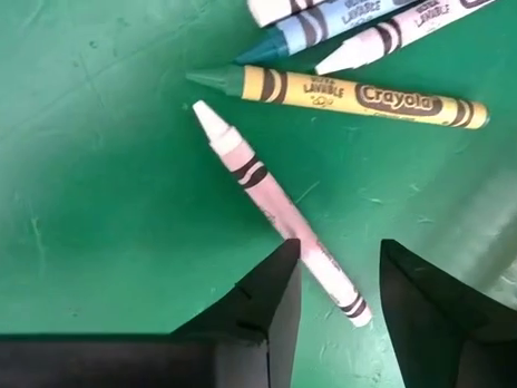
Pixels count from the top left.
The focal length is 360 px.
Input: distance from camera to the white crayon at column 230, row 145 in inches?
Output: 3.9
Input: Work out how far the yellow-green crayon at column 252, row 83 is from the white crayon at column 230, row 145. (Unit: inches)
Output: 0.7
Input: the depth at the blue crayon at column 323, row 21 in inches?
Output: 3.7
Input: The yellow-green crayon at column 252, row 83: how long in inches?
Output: 3.7
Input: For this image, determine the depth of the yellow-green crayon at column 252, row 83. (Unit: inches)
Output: 3.7
